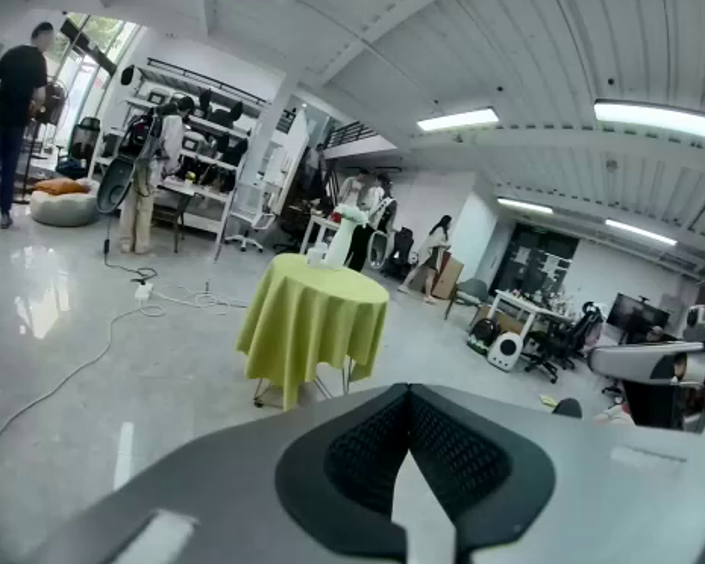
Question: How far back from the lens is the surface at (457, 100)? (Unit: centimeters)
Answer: Roughly 224.3 cm.

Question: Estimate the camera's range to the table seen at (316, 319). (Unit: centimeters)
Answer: Depth: 75.8 cm.

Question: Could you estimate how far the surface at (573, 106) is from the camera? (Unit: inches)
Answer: It's roughly 48.5 in from the lens.

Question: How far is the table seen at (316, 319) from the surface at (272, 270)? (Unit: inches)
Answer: ~11.0 in

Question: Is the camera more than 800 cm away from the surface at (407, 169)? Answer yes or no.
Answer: No

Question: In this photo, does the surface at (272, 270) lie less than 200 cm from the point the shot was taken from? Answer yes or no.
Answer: Yes

